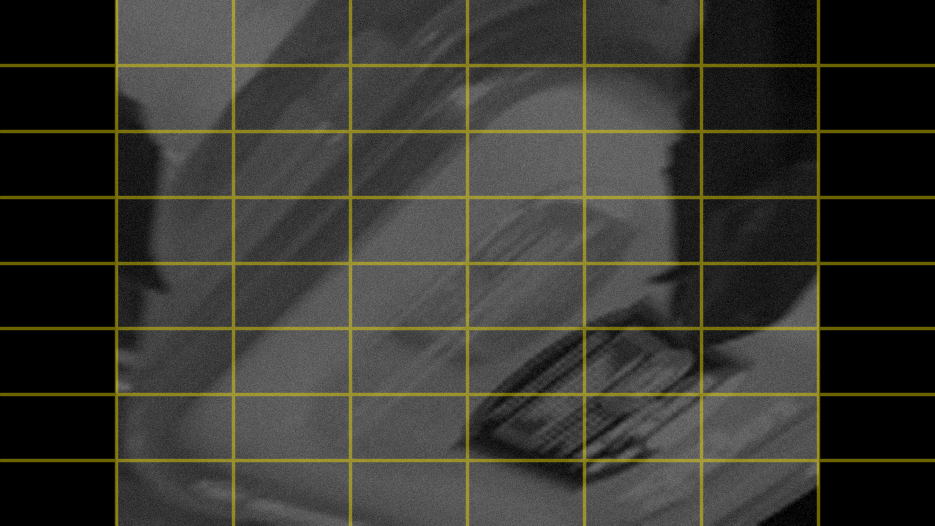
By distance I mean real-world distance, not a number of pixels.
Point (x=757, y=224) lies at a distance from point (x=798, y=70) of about 0.013 m.
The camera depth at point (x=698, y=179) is 0.089 m.
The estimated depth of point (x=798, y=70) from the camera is 0.074 m.
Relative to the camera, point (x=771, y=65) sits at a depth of 0.074 m.
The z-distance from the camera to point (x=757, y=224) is 0.079 m.
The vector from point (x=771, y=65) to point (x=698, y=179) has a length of 0.017 m.
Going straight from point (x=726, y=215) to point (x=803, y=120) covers 0.012 m.
